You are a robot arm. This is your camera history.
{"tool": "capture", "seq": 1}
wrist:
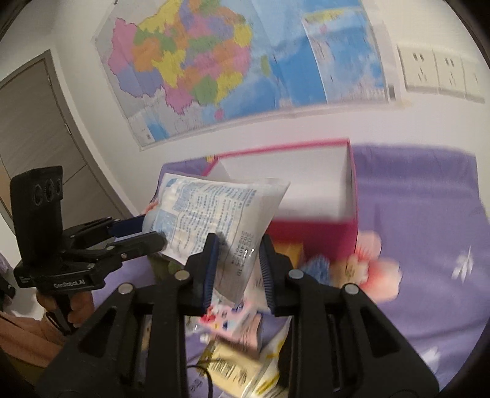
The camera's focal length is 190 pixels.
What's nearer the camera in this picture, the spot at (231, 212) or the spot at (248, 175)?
the spot at (231, 212)
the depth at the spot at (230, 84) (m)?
0.394 m
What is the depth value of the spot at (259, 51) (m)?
0.307 m
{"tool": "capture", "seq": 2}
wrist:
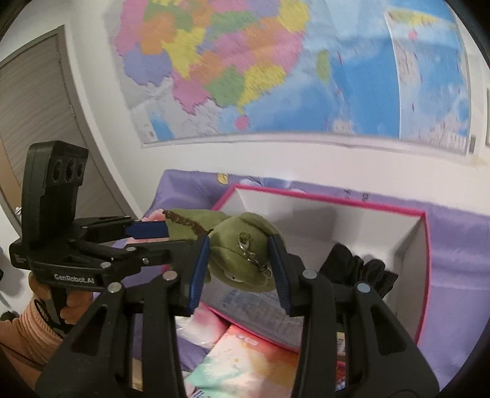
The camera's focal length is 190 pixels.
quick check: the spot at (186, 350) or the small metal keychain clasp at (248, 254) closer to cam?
the small metal keychain clasp at (248, 254)
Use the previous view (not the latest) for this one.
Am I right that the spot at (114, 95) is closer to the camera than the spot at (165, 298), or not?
no
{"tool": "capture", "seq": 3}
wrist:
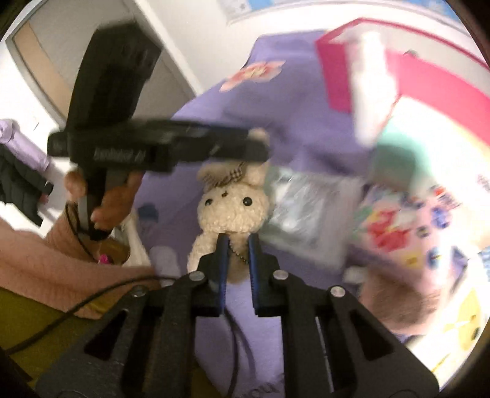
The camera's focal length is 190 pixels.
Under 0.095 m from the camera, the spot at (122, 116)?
no
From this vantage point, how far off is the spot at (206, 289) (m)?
0.072 m
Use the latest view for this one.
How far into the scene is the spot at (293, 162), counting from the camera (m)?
0.179 m
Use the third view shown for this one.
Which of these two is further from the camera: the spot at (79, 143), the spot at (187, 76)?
the spot at (187, 76)
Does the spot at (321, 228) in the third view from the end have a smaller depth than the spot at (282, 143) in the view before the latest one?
yes
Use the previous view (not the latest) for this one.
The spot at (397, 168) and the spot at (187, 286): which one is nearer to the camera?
the spot at (187, 286)
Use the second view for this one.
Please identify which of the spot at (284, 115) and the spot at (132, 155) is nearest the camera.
the spot at (284, 115)
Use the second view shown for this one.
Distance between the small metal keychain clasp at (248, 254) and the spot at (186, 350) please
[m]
0.209 m
